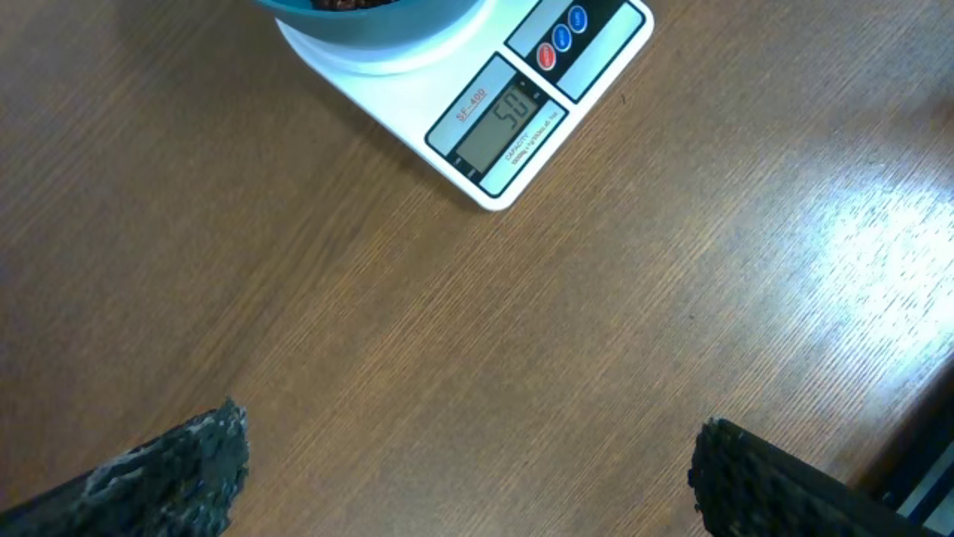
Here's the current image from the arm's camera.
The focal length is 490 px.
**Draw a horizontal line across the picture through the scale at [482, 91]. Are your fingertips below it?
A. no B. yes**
B

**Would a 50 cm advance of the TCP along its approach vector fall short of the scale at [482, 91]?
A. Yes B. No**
B

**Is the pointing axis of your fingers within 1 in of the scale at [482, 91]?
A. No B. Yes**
A

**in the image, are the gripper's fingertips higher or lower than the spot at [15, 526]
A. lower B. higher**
B

